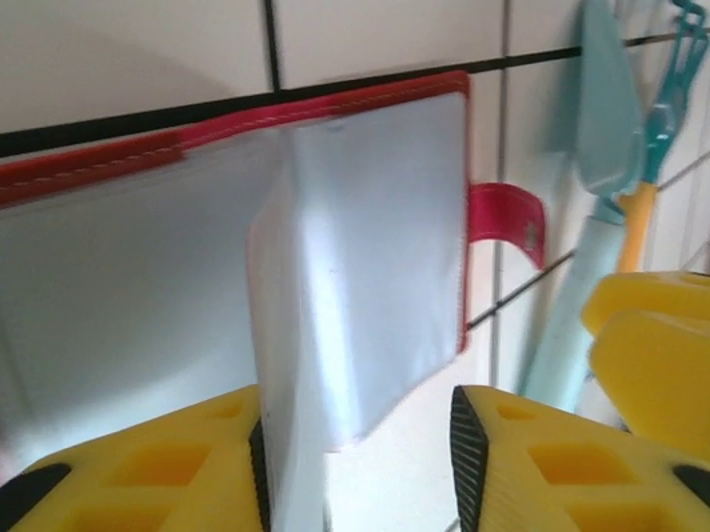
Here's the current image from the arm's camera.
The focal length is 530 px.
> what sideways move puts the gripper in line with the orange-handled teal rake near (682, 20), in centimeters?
right by 16.8 cm
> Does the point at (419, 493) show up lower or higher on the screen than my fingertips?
lower
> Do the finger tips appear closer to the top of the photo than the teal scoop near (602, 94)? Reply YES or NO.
NO
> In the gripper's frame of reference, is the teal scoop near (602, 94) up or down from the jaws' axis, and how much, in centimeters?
up by 2.2 cm
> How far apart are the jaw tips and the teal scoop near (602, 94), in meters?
0.174 m
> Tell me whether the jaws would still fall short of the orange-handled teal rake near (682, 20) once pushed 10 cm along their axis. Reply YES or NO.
YES
